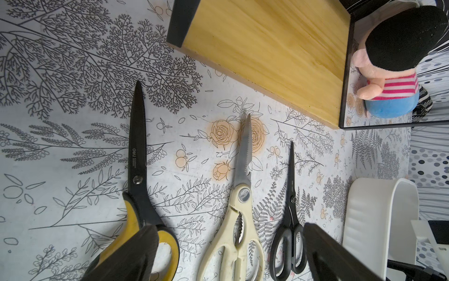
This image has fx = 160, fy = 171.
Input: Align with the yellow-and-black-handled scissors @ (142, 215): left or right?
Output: Left
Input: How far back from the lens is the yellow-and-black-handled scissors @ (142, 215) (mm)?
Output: 128 millimetres
